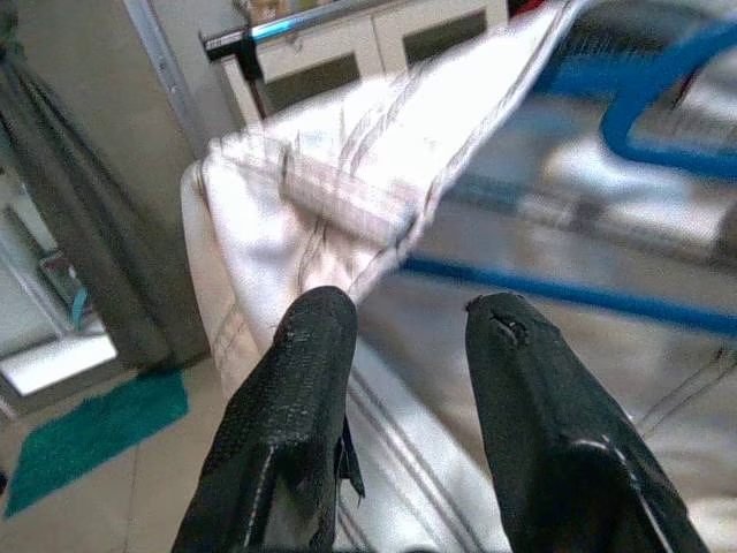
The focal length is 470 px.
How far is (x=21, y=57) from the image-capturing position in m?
0.932

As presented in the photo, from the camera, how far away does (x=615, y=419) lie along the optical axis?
0.061 meters

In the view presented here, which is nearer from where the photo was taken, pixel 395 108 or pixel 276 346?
pixel 276 346

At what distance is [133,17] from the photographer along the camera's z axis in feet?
3.228

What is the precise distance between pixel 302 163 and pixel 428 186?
0.047 meters

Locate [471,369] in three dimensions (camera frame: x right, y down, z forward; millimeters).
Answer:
(22, 20, 102)

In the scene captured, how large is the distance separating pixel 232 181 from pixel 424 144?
62 millimetres

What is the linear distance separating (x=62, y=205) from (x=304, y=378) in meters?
1.151

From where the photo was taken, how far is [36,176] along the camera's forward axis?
0.979 metres

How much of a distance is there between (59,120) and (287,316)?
3.793ft

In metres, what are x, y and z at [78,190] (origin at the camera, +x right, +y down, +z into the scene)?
(-0.634, -0.188, 1.011)

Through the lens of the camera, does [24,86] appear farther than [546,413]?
Yes

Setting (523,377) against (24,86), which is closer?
(523,377)

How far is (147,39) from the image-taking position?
39.72 inches

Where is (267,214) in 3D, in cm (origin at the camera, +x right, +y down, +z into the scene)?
(-3.2, -1.9, 14.5)

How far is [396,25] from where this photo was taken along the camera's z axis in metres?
0.979

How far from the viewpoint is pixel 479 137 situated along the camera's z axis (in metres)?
0.123

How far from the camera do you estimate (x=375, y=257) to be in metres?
0.125

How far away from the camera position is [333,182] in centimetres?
13.4

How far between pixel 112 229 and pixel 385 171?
1.110m

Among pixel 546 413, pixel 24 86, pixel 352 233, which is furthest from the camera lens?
pixel 24 86

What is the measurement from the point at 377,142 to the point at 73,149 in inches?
43.12

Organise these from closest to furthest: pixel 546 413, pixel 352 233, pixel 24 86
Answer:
pixel 546 413 < pixel 352 233 < pixel 24 86
